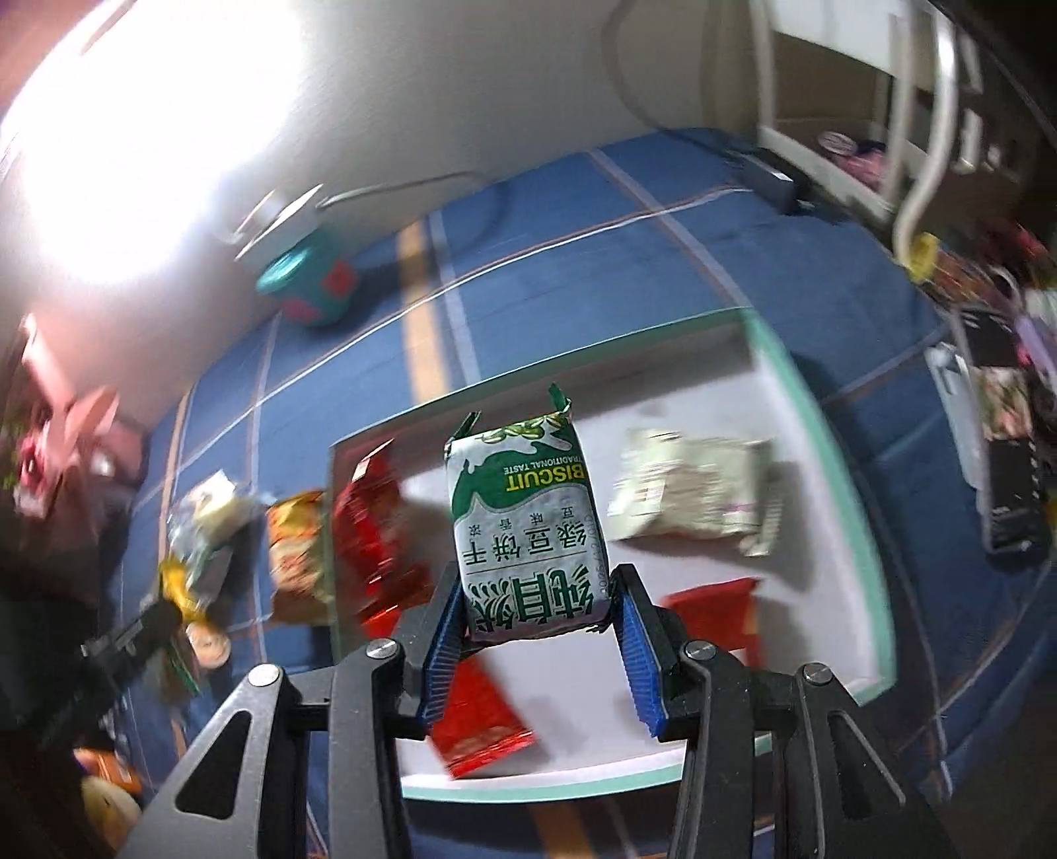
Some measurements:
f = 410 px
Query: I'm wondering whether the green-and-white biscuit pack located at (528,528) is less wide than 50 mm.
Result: Yes
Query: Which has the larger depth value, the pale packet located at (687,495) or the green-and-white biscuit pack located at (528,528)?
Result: The pale packet
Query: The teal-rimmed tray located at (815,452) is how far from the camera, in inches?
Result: 7.4 in
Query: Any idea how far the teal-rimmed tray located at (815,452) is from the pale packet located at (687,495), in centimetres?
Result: 8.3 cm
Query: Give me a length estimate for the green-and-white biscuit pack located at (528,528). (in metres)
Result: 0.060 m
